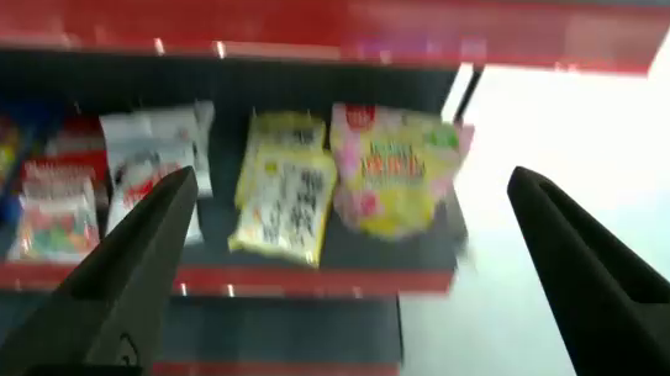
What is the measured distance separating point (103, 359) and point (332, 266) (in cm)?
53.9

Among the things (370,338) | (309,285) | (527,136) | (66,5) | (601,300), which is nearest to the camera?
(601,300)

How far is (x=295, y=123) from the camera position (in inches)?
28.54

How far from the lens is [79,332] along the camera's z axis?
0.215ft

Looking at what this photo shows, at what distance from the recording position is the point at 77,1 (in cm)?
22.8

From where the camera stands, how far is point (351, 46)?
25.0 centimetres

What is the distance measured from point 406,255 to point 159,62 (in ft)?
1.623

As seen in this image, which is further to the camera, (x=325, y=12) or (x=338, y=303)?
(x=338, y=303)

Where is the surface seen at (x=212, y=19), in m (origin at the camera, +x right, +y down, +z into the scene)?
(-0.071, -0.098, 0.237)

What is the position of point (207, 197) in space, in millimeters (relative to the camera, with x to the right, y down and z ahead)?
(-199, 17, 634)

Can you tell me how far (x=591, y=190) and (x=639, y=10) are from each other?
1329 mm

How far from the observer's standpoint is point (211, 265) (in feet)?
1.887

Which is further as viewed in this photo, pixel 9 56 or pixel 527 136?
pixel 527 136

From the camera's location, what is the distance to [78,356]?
0.061 meters

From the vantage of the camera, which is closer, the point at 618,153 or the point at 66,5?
the point at 66,5

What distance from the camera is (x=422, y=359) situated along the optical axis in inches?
39.63

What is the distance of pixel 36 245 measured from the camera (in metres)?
0.558

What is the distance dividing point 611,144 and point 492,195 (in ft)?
1.826

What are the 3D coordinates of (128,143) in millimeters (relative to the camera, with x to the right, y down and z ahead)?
(-319, -68, 622)

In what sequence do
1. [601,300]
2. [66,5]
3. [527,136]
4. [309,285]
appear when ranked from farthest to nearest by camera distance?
[527,136] → [309,285] → [66,5] → [601,300]

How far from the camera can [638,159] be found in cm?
148.0

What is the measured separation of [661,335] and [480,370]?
42.76 inches

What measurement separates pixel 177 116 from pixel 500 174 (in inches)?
42.15
